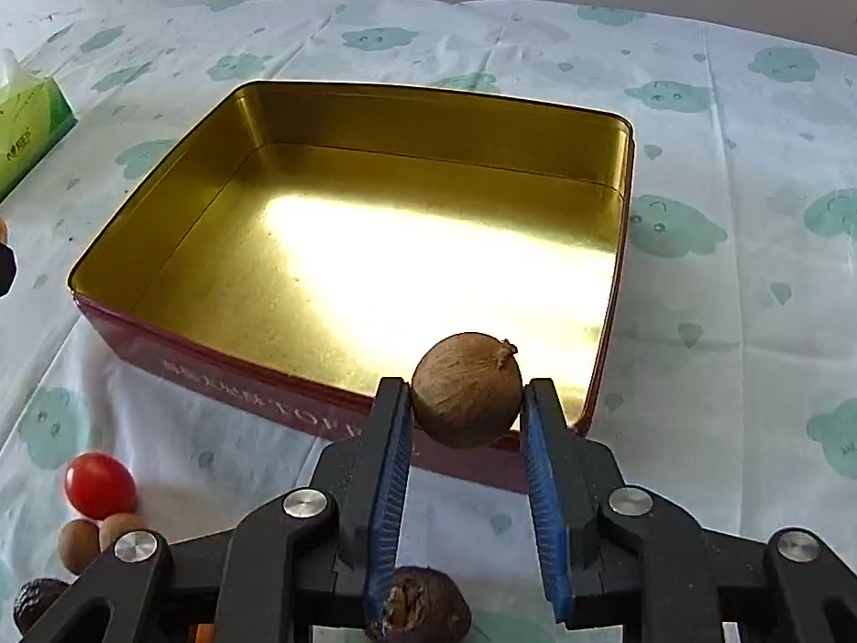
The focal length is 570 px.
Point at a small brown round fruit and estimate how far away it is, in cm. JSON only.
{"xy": [465, 383], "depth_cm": 11.1}
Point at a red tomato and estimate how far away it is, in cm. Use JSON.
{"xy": [98, 483], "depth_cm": 17.7}
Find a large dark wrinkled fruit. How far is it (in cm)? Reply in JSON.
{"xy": [429, 615], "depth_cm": 15.1}
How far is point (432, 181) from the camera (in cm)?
31.8
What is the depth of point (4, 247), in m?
0.14
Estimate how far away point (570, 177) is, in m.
0.30
